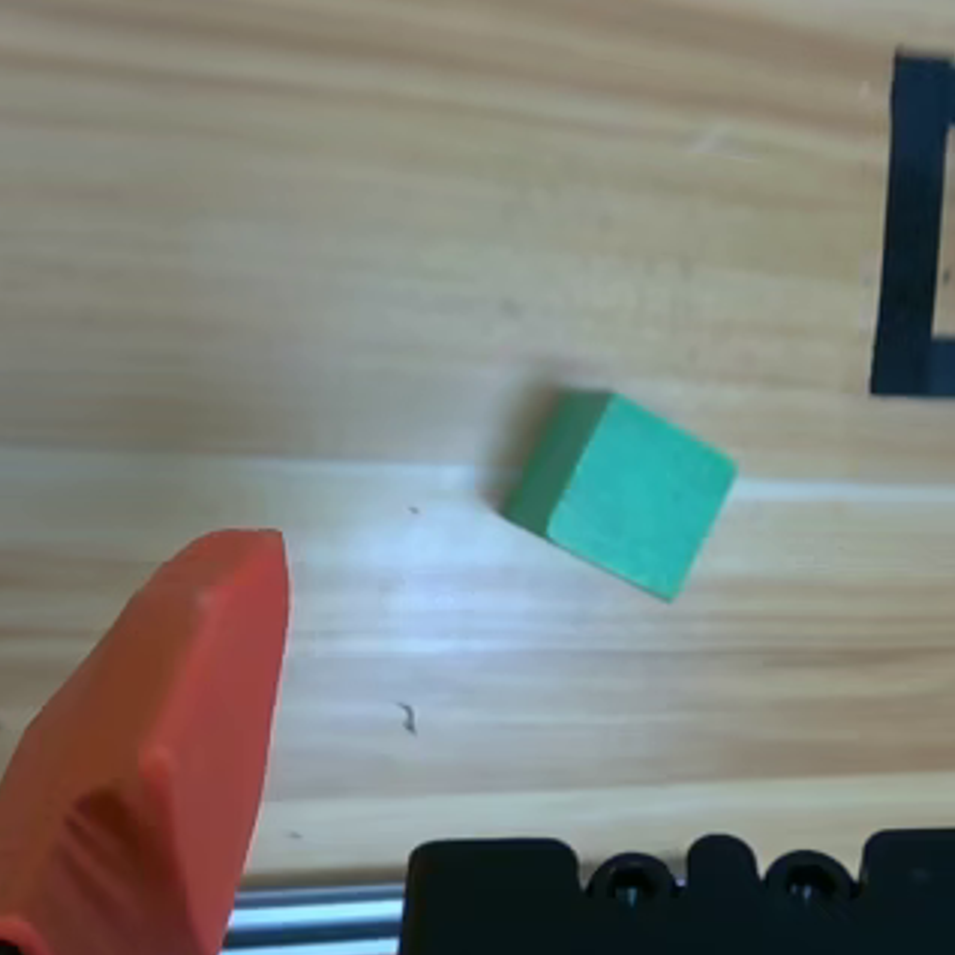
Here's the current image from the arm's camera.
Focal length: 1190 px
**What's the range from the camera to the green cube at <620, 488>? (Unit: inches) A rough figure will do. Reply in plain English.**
The distance between the lens and the green cube at <620, 488> is 12 in.

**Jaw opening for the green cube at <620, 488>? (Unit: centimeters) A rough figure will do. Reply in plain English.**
A gripper closing on the green cube at <620, 488> needs an opening of about 5 cm.

